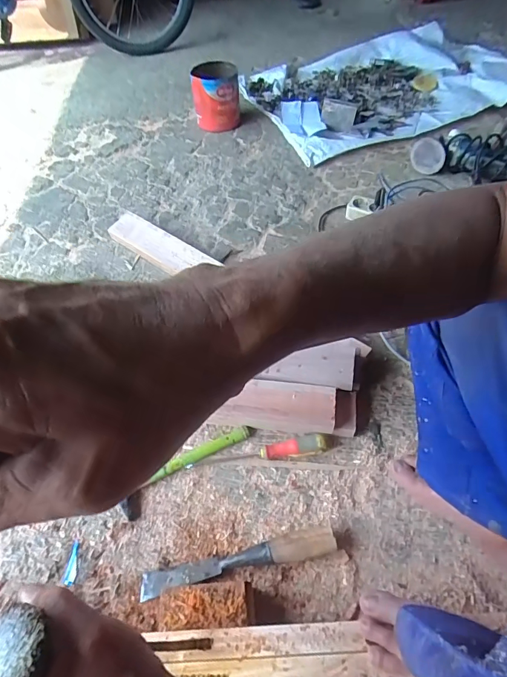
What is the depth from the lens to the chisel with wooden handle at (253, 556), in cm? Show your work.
Edges: (140, 587), (335, 537)
Physical size parallel to the image plane ≈ 29.0 cm
Apparent size = √((335 − 140)² + (587 − 537)²) = 201 px
Focal length ≈ 410 px
Distance from the camera = focal length × physical size ÷ apparent size = 410 × 29.0 ÷ 201 = 59.2 cm
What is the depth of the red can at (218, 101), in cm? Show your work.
Edges: (213, 61), (219, 132)
Physical size parallel to the image plane ≈ 22.9 cm
Apparent size = √((219 − 213)² + (132 − 61)²) = 71 px
Distance from the camera = focal length × physical size ÷ apparent size = 410 × 22.9 ÷ 71 = 132.2 cm
